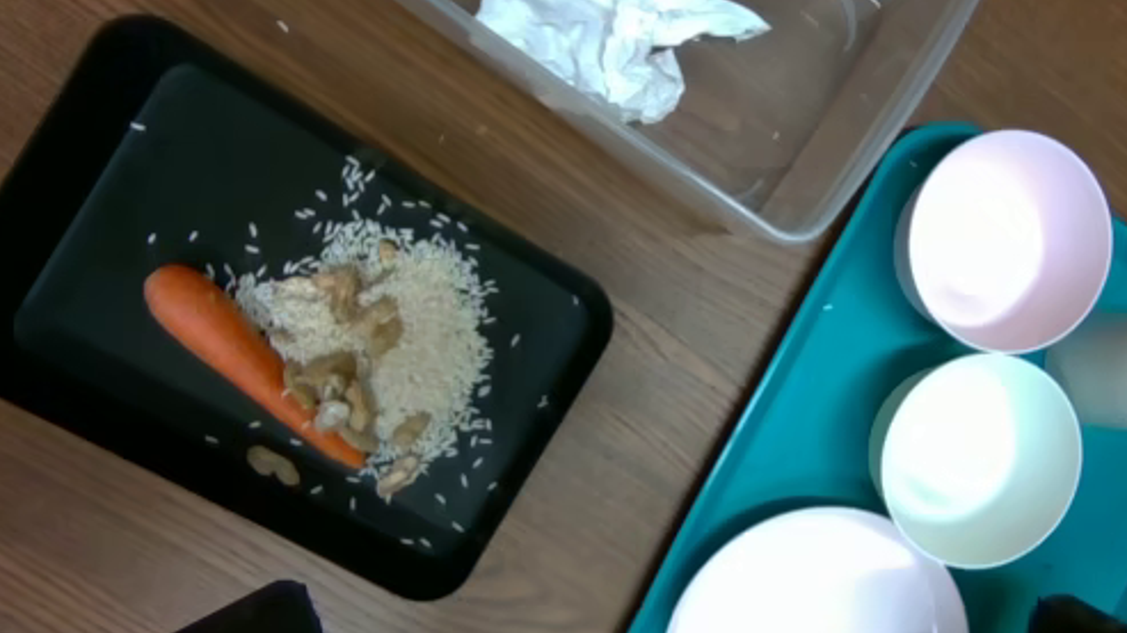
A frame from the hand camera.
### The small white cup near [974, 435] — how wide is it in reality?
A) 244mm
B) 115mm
B)

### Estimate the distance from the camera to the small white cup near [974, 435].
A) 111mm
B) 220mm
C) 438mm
C)

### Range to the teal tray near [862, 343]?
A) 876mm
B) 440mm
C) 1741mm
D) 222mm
B)

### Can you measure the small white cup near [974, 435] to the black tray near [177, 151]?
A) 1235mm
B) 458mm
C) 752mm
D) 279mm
B)

